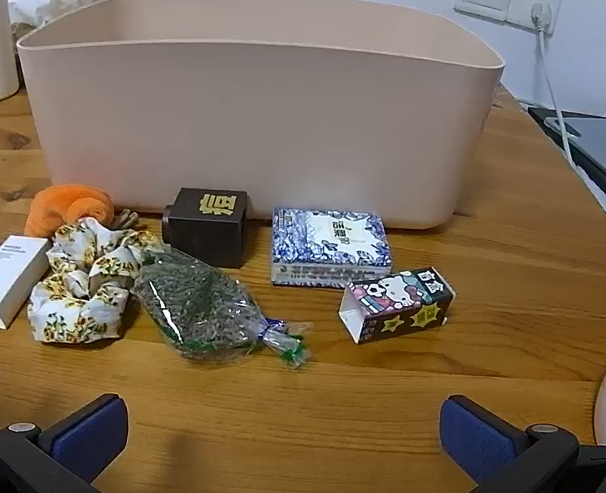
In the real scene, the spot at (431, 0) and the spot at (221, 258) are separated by 60.9 cm, point to point.
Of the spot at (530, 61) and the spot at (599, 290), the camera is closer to the spot at (599, 290).
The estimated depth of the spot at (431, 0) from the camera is 67.0 cm.
